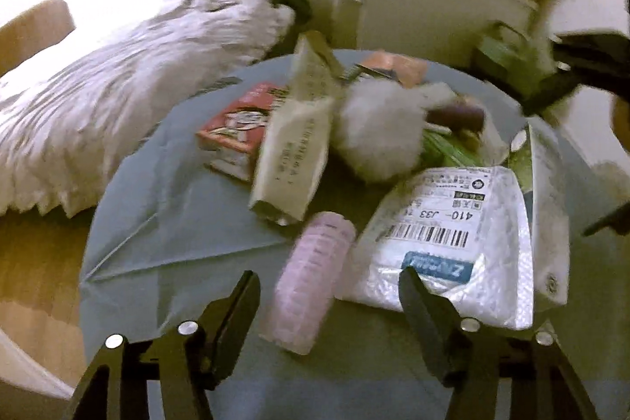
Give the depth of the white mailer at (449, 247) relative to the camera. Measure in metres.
~0.113 metres
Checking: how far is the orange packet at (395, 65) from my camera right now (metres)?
~0.288 metres
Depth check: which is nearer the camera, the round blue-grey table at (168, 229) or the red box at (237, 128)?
The round blue-grey table
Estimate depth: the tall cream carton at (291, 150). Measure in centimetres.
~14.3 centimetres
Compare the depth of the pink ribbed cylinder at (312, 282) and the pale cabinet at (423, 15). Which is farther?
The pale cabinet
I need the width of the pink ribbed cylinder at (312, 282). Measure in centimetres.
~2.8 centimetres
